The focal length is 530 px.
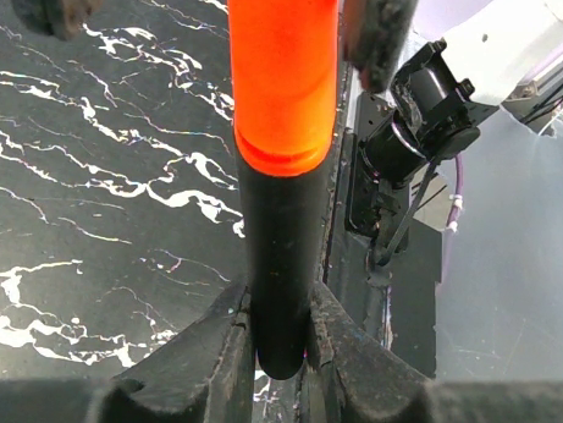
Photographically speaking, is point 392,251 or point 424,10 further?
point 424,10

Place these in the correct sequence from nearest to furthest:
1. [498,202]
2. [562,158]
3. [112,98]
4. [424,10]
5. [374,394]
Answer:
[374,394] → [112,98] → [498,202] → [424,10] → [562,158]

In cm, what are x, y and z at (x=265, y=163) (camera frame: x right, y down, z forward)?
(-0.2, -0.7, 8.0)

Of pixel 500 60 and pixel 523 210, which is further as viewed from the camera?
pixel 523 210

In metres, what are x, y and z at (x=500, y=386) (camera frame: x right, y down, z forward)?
(0.014, 0.011, 0.034)

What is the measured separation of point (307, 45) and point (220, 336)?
0.181ft

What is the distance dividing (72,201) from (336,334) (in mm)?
338

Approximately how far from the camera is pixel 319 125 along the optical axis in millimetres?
78

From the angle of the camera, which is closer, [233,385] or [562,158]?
[233,385]

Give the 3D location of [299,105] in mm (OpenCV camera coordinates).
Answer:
(3, -15, 73)

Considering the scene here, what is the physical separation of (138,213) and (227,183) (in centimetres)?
8.9

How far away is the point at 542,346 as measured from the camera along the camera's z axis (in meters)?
0.55

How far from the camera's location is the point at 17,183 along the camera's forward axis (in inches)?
14.93

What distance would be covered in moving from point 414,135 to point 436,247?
0.13m

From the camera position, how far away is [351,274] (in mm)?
481

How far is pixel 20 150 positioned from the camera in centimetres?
39.3

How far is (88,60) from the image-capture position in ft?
1.53

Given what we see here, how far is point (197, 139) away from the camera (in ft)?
1.57

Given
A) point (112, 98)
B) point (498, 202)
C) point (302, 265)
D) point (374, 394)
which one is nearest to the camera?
point (374, 394)

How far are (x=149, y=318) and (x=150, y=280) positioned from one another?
0.03m

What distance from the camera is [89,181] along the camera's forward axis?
1.333 ft

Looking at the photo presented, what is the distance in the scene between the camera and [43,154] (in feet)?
1.31
